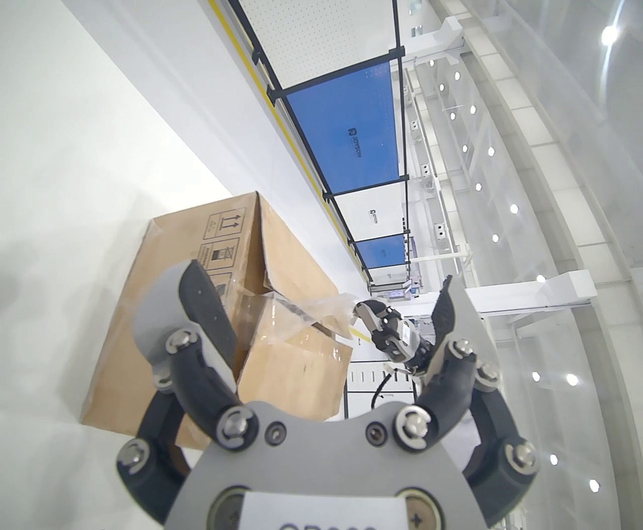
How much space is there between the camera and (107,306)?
0.25 m

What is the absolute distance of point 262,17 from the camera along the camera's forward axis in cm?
146.7

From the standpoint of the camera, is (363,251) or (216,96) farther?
(363,251)

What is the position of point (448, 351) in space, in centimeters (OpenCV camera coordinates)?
(4.1, 2.9, 8.0)

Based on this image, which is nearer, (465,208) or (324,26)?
(324,26)

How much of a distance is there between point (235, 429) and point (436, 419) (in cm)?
5.1

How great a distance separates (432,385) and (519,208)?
6214 mm

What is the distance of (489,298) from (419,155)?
3.68 m

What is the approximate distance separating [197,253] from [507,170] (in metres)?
6.36

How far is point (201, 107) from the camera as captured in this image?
46.97 inches

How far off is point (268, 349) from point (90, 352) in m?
0.18

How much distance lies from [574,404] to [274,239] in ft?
20.60

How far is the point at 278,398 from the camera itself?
0.24 m

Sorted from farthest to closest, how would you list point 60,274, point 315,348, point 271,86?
1. point 271,86
2. point 315,348
3. point 60,274

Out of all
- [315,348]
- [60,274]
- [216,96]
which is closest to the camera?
[60,274]

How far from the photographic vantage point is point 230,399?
0.218 feet

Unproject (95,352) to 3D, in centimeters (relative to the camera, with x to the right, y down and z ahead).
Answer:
(-23.6, 8.9, 23.2)

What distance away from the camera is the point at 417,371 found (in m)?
0.40

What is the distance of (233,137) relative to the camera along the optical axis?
4.699ft

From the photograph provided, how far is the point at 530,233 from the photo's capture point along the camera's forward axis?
4.62 metres

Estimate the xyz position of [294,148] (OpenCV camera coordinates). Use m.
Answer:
(-0.299, -1.117, 2.261)

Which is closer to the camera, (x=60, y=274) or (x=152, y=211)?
(x=60, y=274)

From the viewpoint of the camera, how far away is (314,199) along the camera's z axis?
266.2 cm
